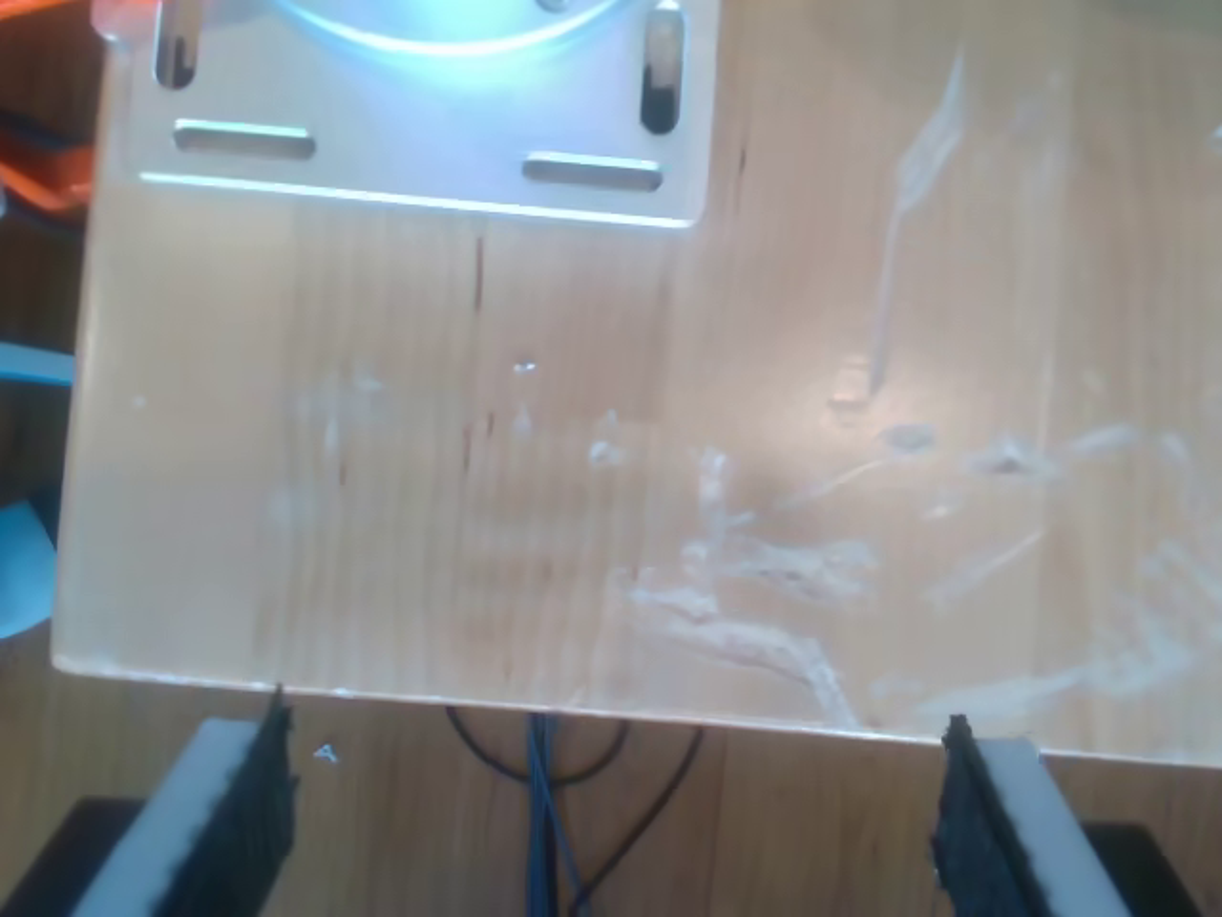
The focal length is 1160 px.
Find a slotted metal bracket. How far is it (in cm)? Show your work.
Pixel: (411, 144)
Endpoints: (109, 115), (713, 115)
Size in pixels = 713 - 109 = 604 px
Real size ~ 13.2 cm
Distance = focal length * real size / size in pixels = 1160 * 13.2 / 604 = 25.4 cm
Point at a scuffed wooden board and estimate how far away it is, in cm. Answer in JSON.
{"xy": [571, 497], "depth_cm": 26.3}
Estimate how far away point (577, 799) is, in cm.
104.1
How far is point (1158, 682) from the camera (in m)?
0.269
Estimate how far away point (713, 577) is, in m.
0.264
